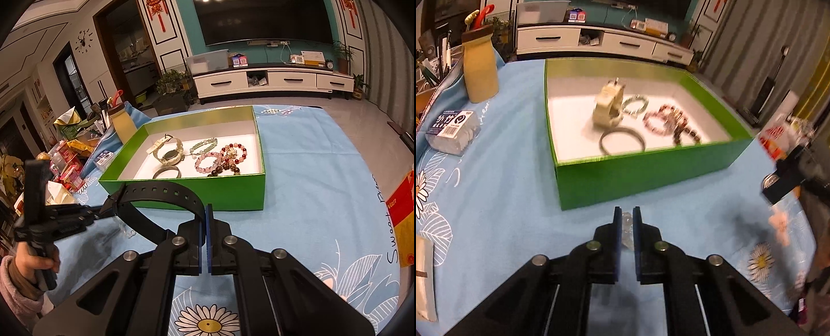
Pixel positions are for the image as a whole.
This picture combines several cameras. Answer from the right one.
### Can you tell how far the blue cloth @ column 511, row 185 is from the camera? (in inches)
6.2 in

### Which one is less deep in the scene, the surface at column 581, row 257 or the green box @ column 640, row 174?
the surface at column 581, row 257

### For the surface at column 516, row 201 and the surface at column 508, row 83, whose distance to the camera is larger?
the surface at column 508, row 83

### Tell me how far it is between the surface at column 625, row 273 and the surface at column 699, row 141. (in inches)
9.2 in

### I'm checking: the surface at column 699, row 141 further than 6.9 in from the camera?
yes

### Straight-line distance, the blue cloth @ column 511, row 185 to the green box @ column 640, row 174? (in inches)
5.2 in

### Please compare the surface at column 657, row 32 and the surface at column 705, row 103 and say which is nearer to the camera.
the surface at column 705, row 103

